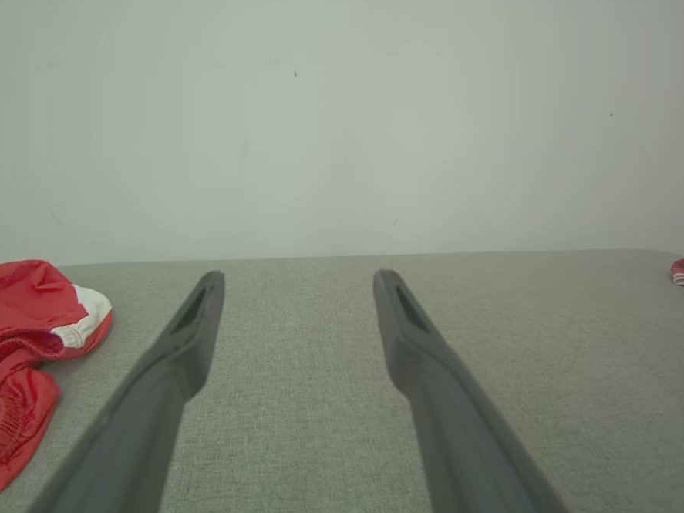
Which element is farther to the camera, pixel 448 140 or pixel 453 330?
pixel 448 140

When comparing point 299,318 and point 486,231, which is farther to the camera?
point 486,231

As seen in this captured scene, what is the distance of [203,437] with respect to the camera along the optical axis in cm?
23.3

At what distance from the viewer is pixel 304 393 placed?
27.2 cm

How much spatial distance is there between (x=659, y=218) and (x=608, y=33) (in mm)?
388

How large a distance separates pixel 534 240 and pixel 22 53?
0.931 m

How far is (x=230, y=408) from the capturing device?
254 mm

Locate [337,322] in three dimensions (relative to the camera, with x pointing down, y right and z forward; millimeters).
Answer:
(63, -4, 357)

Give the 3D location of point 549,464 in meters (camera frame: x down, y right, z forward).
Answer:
(0.131, 0.131, 0.243)

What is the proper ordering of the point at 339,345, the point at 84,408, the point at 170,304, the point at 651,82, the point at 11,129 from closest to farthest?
the point at 84,408
the point at 339,345
the point at 170,304
the point at 11,129
the point at 651,82

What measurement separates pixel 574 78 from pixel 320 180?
0.461 m

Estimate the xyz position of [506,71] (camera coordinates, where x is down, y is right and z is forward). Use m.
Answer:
(-0.303, 0.267, 0.654)

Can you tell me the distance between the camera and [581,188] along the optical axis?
2.498 ft

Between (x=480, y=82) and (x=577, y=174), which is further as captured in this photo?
(x=577, y=174)

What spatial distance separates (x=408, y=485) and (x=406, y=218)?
0.537 m

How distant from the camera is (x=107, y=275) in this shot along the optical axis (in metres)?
0.438

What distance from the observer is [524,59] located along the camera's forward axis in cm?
65.4

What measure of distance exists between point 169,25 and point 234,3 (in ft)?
0.329

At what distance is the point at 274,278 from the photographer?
0.439m

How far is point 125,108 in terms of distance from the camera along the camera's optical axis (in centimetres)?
55.1

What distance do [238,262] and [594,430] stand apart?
0.395 m

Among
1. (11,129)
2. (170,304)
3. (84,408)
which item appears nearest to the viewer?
(84,408)

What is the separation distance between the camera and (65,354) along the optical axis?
25.8 cm
